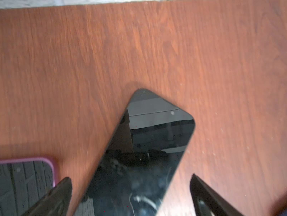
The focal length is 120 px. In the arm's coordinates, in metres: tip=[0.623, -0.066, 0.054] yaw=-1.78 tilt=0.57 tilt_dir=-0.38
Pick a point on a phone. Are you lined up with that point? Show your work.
Phone: pixel (148, 146)
Where the gripper would land: (128, 165)
Gap right in the picture ≈ 0.022 m
Gap up in the picture ≈ 0.019 m
Picture right, in the arm's axes = (cos(yaw), sin(yaw)) = (cos(-1.78), sin(-1.78)) = (-0.208, -0.978)
Picture up, in the arm's axes = (-sin(yaw), cos(yaw)) = (0.978, -0.208)
Move = gap right × picture right + gap up × picture up = 0.022 × (-0.208, -0.978) + 0.019 × (0.978, -0.208) = (0.014, -0.025) m
Goal = tip + move = (0.623, -0.066) + (0.014, -0.025) = (0.637, -0.091) m
Length of the move = √(0.014² + (-0.025)²) = 0.029 m
Lined up (within 0.02 m)? 0.029 ≥ 0.02, so no
